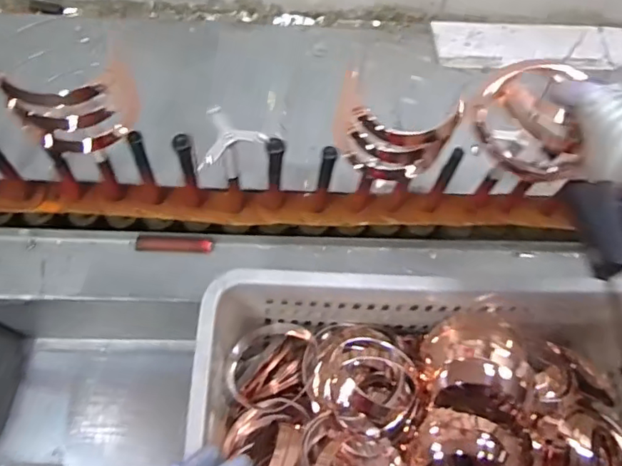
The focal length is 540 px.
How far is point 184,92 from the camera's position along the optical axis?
889mm

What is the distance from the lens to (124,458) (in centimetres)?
75.8

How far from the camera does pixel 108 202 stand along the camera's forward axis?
0.687 meters

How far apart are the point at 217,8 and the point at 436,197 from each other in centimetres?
48.4

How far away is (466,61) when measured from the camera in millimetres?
853

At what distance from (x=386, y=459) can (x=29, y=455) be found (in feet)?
1.593

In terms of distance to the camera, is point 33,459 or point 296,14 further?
point 296,14

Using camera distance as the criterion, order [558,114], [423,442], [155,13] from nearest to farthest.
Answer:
[558,114]
[423,442]
[155,13]

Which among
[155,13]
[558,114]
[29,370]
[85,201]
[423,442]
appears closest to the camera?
[558,114]

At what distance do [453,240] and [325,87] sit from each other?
322 millimetres

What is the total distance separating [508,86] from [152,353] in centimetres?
60.8

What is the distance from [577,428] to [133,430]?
570mm

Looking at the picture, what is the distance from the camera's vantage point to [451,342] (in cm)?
63.3

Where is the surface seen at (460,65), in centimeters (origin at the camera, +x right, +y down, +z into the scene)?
(24.1, -27.2, 84.8)

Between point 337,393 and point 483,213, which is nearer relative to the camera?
point 337,393

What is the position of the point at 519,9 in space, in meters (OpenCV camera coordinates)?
(0.350, -0.377, 0.876)

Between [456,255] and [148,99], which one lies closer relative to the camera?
[456,255]

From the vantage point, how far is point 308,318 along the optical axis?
65.6 centimetres

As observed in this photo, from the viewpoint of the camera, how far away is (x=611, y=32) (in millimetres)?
937

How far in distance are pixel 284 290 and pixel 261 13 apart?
1.703ft

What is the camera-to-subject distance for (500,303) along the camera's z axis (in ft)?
2.079

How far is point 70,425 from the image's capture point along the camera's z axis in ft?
2.529

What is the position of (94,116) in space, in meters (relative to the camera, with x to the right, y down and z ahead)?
(-0.197, -0.107, 0.478)
